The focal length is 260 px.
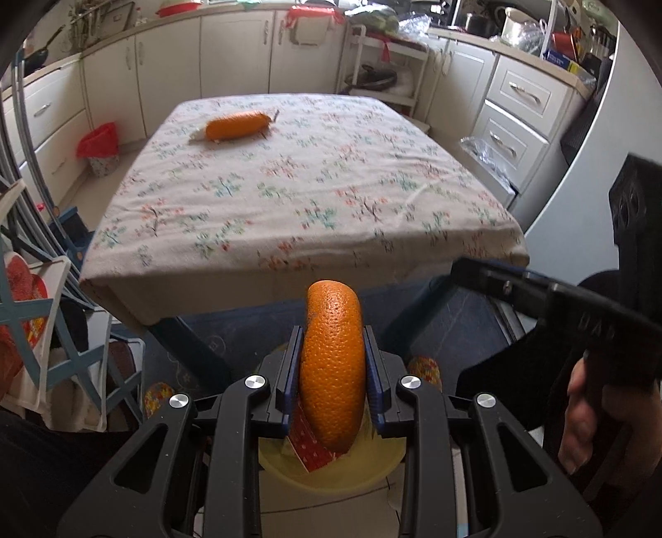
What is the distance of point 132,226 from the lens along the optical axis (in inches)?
7.18

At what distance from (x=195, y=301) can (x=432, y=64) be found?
4.441 feet

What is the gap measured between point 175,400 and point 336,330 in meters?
0.067

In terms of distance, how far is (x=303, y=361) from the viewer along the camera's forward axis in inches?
3.84

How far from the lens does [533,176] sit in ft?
1.934

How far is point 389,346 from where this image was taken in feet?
1.883

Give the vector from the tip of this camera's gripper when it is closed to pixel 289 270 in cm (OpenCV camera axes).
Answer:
(-3.0, -3.4, 6.1)

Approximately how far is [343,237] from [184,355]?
0.299 meters

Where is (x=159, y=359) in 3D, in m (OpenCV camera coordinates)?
(-0.407, 0.214, 0.486)

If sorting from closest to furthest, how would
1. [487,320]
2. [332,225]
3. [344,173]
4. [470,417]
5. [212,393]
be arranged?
1. [470,417]
2. [332,225]
3. [344,173]
4. [212,393]
5. [487,320]

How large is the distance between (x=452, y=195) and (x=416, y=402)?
28.0 cm

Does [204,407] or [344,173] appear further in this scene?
[344,173]

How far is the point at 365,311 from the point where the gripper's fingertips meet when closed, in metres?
0.537

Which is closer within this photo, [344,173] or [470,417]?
[470,417]

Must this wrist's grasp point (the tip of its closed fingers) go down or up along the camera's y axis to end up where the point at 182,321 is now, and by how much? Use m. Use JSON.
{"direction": "down", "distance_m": 0.036}

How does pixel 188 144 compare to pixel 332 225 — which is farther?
pixel 188 144

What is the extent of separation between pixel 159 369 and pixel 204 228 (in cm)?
48.9

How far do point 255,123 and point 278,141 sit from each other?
0.052 metres

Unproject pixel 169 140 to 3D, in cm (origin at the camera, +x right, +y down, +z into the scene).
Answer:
(-24.7, -20.0, 30.1)

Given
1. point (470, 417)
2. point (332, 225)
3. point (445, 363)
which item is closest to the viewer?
point (470, 417)

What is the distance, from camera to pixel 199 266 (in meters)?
0.171

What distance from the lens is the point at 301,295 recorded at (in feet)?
0.722

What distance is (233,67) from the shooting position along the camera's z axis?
0.911m

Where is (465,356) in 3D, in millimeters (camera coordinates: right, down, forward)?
(374, 239, 604)

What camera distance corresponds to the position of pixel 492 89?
0.618 metres

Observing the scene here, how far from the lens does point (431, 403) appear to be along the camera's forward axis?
6.6 centimetres

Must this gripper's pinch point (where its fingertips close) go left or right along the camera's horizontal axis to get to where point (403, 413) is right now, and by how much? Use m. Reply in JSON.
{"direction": "right", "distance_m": 0.023}
